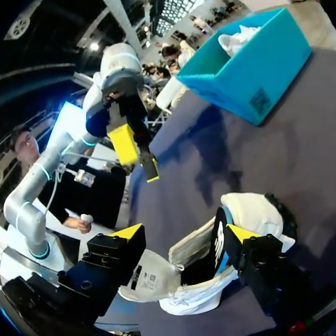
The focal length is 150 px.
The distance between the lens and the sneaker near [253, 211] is 0.109 metres.
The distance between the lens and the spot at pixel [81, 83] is 5.101 metres.
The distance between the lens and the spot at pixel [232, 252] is 0.084 metres.
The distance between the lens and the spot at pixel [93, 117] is 0.210 metres.
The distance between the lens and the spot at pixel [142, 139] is 0.270 metres.
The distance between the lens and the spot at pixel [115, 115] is 0.159 metres.
